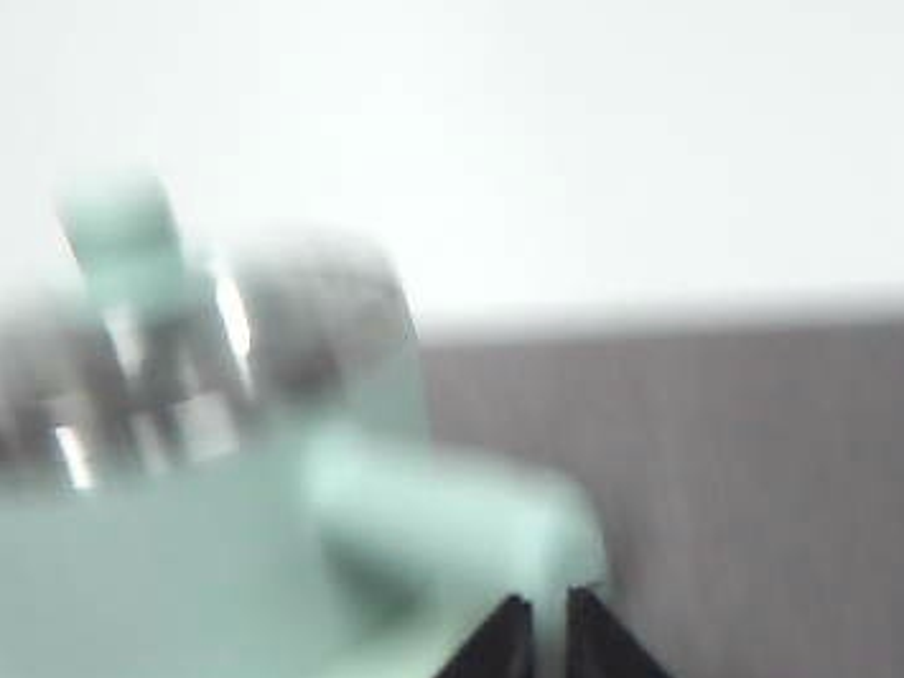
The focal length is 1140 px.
Question: What forward advance puts the fingertips level with the steamer @ column 128, row 574? Report lengths in cm.
Answer: 15.6

Question: does the tool need to go right to center on the steamer @ column 128, row 574
Answer: no

